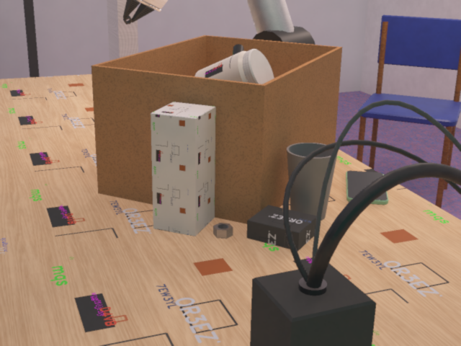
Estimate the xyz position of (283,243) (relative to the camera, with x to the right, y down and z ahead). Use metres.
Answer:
(0.076, 0.101, 0.944)

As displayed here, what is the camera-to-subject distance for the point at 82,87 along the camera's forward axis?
189.8 centimetres

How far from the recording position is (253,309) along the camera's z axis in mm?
555

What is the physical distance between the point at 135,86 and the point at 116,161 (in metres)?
0.136

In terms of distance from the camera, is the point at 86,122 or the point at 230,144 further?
the point at 86,122

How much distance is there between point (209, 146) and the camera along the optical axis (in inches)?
38.51

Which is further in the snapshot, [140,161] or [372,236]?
[140,161]

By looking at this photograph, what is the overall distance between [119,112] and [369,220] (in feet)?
1.430

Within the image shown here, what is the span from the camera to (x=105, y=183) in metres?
1.118

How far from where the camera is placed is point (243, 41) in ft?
4.456

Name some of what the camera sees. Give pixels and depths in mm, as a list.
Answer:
- nut [222, 231]: 968 mm

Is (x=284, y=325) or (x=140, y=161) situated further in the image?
(x=140, y=161)

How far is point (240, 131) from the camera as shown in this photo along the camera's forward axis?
38.50 inches

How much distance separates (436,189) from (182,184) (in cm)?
266.7

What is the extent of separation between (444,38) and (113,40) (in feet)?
5.593

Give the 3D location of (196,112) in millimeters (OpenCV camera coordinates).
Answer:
(-49, -87, 947)

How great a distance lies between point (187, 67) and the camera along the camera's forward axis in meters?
1.338

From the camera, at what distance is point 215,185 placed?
1025mm
